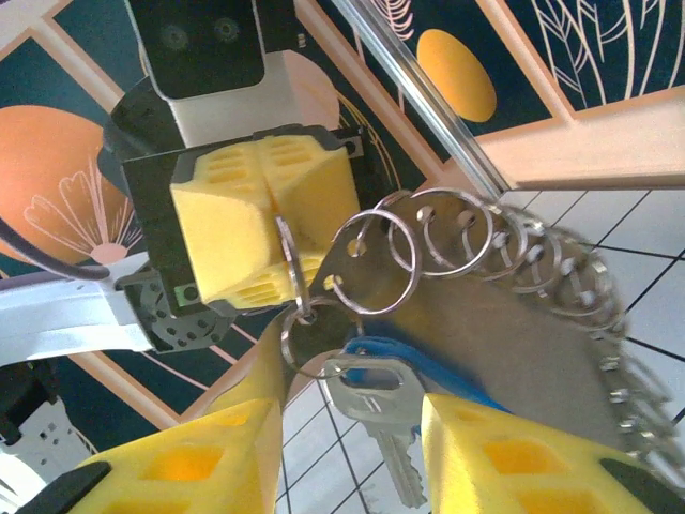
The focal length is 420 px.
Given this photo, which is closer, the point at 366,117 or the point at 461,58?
the point at 461,58

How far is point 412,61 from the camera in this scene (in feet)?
2.485

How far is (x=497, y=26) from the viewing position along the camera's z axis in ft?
1.801

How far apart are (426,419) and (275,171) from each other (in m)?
0.071

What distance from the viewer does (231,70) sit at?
0.159 metres

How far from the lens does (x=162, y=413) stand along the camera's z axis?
78.8cm

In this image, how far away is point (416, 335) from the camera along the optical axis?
105 millimetres

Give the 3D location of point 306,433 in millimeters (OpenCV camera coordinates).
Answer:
(-55, 266, 654)

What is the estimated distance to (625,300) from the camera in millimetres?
417

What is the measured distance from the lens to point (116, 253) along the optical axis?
72.8 cm

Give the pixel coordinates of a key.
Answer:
(377, 369)

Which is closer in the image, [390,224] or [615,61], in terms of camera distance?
[390,224]

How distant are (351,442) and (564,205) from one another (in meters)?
0.456

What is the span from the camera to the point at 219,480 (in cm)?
6.0

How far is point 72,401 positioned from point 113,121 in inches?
28.23

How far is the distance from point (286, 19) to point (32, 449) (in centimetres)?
42.4

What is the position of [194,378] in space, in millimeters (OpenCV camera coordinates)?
(-278, 220, 791)

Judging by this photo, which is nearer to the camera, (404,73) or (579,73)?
(579,73)
